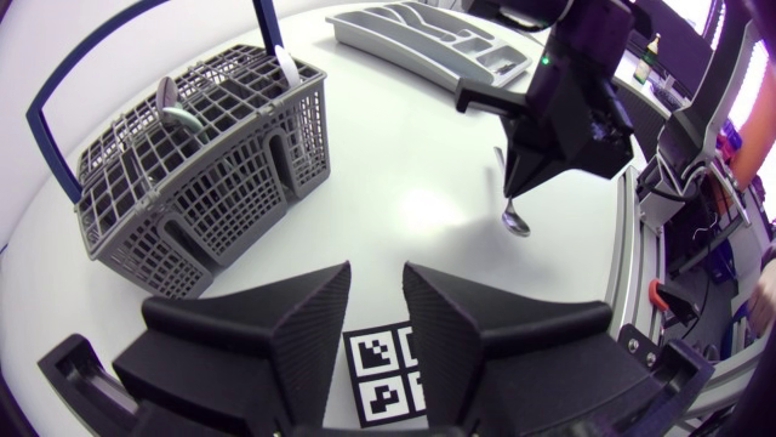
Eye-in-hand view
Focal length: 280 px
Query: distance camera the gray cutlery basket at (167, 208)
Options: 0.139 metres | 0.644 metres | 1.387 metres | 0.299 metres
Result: 0.139 metres
